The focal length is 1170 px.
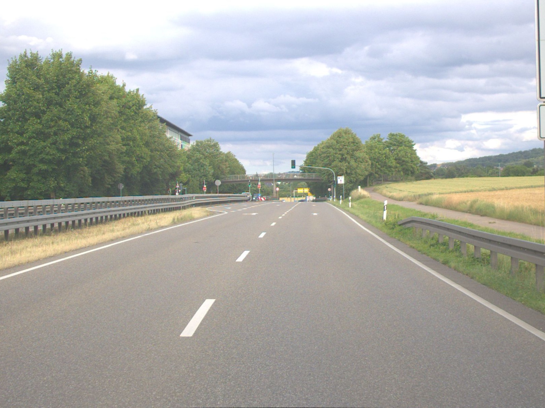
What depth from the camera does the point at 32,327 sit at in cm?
1247

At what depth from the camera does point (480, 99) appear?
64.3 ft

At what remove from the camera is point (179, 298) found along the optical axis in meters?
15.7

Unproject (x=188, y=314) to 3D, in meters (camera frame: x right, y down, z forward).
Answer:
(-0.98, 1.29, 13.63)

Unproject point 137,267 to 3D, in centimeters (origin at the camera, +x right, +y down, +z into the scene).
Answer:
(-250, 115, 2153)

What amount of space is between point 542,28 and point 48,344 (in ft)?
43.4

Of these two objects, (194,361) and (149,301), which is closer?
(194,361)

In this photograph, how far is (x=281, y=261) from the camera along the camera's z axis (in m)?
23.0

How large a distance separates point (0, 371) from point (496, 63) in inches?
484

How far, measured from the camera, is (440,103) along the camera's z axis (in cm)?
1974

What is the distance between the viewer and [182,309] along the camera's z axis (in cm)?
1420

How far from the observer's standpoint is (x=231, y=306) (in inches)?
575

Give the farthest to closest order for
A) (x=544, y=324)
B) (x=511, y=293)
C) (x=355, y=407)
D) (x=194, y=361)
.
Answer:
1. (x=511, y=293)
2. (x=544, y=324)
3. (x=194, y=361)
4. (x=355, y=407)

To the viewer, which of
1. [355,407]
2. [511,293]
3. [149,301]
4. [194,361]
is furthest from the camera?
[511,293]

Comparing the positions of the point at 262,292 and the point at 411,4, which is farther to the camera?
the point at 411,4

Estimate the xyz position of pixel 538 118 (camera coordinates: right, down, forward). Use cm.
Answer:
(443, -141, 1940)

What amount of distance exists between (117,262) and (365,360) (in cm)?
1283

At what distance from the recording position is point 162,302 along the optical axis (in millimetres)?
15198

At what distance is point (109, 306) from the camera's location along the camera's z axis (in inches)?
575

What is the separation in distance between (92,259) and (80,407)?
15.5m

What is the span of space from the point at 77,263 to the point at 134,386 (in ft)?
44.6

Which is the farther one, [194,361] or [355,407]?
[194,361]

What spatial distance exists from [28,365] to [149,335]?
2132 millimetres
